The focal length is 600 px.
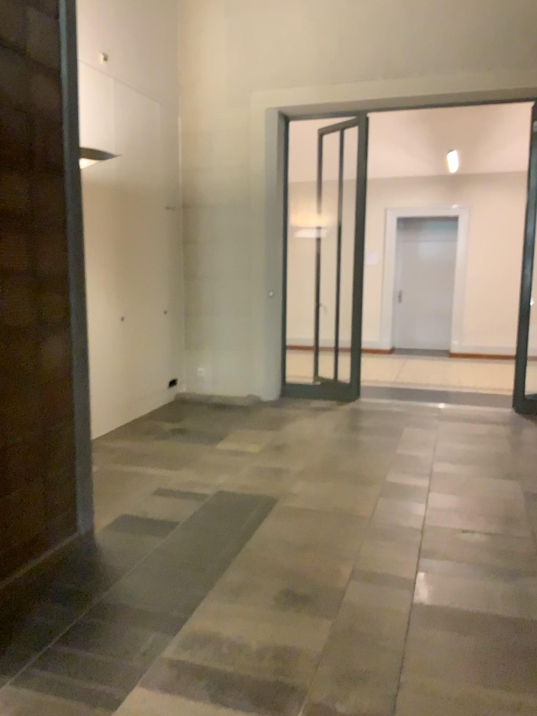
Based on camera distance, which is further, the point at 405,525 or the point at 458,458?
the point at 458,458

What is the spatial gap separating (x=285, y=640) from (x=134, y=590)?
0.80 metres

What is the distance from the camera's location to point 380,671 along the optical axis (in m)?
2.27

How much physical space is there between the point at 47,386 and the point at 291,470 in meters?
2.06

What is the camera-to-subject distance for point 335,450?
16.2 feet

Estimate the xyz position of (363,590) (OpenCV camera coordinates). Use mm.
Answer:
(453, 1131, 2832)

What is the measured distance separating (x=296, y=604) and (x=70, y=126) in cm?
255

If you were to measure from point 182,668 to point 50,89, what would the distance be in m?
2.64

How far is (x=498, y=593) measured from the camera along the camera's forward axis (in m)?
2.82

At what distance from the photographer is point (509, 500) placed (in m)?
3.91

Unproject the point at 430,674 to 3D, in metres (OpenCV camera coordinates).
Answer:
(0.61, 1.22, 2.26)

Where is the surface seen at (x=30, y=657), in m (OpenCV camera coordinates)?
(-0.92, 1.20, 2.34)

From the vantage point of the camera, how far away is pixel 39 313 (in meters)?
2.93

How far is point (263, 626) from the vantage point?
8.32 ft

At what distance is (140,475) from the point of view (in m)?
4.30

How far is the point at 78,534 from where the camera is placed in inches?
130

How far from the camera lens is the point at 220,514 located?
368cm

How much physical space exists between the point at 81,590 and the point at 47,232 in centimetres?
172

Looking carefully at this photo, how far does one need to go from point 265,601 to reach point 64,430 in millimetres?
1355
